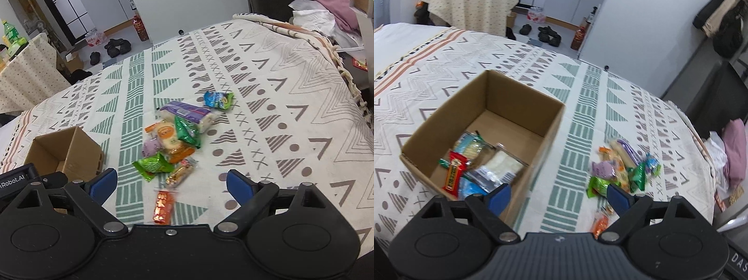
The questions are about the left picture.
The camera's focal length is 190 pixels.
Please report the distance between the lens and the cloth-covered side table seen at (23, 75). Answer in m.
0.765
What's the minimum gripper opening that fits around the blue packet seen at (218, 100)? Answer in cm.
3.2
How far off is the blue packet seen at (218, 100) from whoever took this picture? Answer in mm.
358
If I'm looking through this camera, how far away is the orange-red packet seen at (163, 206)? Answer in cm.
26.0
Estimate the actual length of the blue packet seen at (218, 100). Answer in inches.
2.3
